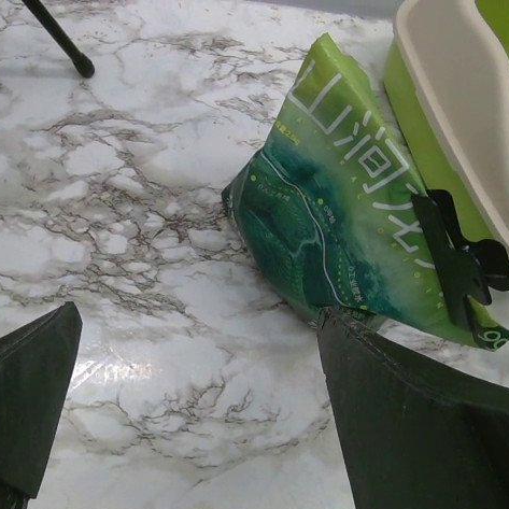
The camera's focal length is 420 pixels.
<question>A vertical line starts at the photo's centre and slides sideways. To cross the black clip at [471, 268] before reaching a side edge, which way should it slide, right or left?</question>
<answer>right</answer>
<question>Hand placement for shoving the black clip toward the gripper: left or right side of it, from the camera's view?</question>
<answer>right</answer>
